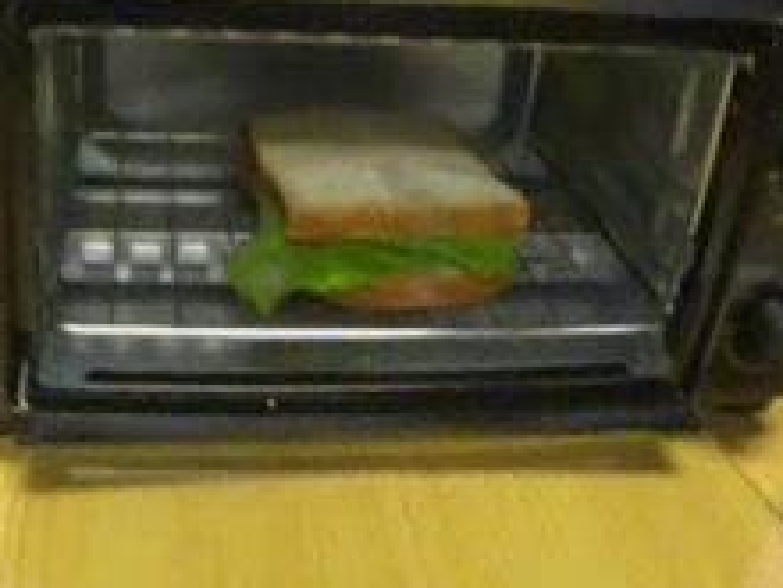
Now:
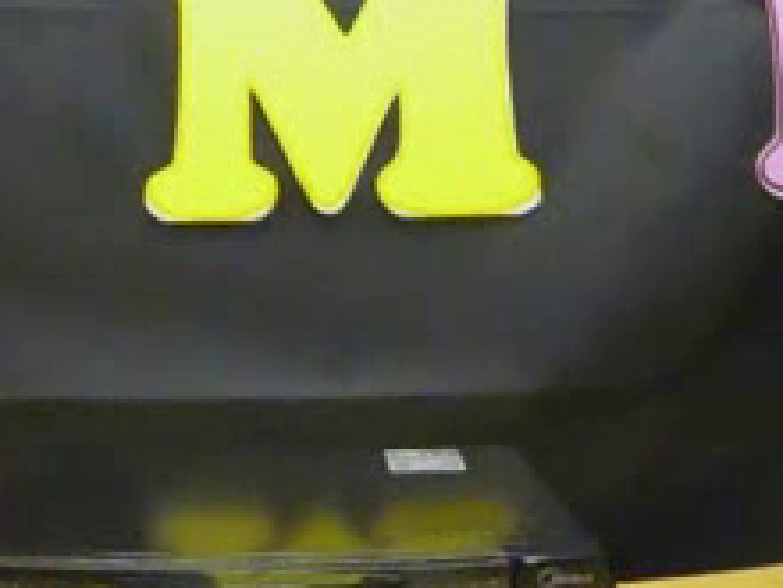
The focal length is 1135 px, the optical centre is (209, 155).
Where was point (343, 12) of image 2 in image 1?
out of view
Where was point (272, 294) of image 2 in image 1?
out of view
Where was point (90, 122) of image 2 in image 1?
out of view
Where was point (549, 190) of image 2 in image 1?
out of view
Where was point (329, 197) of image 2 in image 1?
out of view
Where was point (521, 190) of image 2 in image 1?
out of view
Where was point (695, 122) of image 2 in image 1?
out of view
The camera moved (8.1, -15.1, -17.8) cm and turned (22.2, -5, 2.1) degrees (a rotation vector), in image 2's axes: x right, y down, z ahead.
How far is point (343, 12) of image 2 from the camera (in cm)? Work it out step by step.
Match in image 1: out of view, so can't triangulate
Estimated depth ≈ 101.0 cm
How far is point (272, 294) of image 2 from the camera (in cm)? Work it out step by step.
Match in image 1: out of view, so can't triangulate
Estimated depth ≈ 97.7 cm
